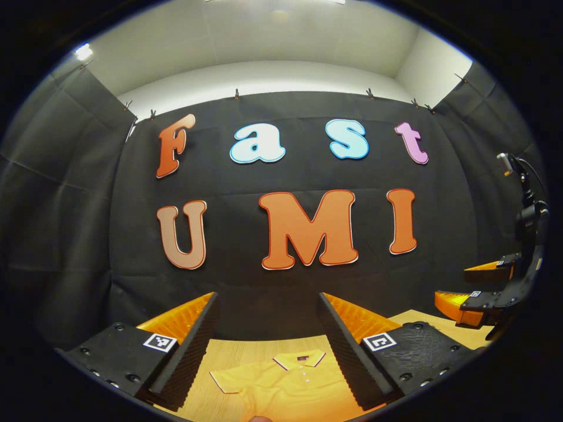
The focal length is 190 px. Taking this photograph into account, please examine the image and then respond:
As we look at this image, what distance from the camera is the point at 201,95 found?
3.381ft

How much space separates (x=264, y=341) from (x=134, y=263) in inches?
29.10

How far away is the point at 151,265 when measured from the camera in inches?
26.09

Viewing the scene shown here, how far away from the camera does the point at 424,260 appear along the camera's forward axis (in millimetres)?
650

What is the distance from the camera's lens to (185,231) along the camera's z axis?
0.698 metres

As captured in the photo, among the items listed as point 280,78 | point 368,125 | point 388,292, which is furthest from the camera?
point 280,78

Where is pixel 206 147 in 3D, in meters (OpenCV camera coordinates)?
(-0.350, -0.344, 0.795)

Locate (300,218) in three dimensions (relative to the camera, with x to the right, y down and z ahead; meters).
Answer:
(0.071, 0.033, 0.693)

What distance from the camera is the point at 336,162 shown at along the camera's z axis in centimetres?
75.4

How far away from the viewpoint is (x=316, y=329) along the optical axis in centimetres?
66.0

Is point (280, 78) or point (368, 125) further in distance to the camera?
point (280, 78)

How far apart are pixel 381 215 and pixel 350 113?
2.113 feet

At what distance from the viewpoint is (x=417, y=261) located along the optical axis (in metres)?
0.648

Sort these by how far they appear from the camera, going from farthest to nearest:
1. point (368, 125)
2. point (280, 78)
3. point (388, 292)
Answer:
1. point (280, 78)
2. point (368, 125)
3. point (388, 292)

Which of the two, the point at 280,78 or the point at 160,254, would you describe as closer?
the point at 160,254

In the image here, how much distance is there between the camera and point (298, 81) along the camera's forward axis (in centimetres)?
103.5

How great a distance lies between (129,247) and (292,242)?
770 millimetres

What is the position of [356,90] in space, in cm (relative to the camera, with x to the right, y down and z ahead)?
(57.1, -100.1, 102.6)

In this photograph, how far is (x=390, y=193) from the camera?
2.301 ft

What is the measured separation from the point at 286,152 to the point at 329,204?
1.033ft

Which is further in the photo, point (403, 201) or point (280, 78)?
point (280, 78)

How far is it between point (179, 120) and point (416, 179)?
1.346 metres

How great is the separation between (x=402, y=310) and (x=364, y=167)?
73.6 centimetres
